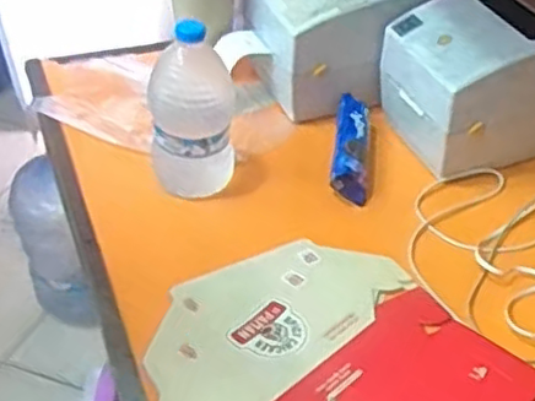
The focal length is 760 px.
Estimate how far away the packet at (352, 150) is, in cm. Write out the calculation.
Opposite edges: (353, 96), (348, 202)
Real size ≈ 13.5 cm
Size in pixels = sqrt((353 - 348)^2 + (202 - 96)^2) = 106 px
Distance from the camera = focal length * real size / size in pixels = 760 * 13.5 / 106 = 96.8 cm
